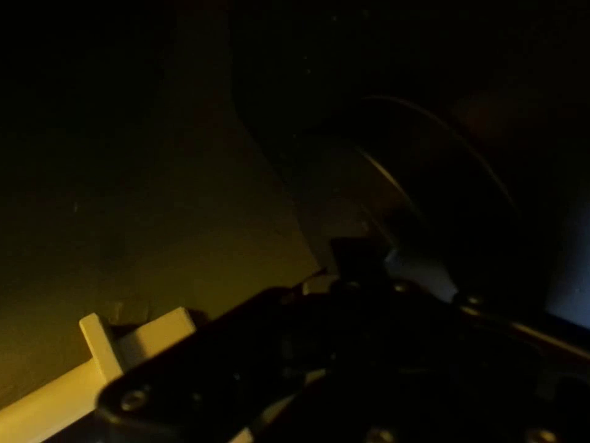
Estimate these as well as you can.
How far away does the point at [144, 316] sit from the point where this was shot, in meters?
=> Its depth is about 0.400 meters.
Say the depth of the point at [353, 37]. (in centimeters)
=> Approximately 17.8 centimeters.
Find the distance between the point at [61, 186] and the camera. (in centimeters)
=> Estimated at 40.8 centimeters.
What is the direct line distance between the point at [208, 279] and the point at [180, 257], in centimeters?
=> roughly 3.4 centimeters
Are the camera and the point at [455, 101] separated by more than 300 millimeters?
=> no
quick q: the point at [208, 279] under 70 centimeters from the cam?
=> yes
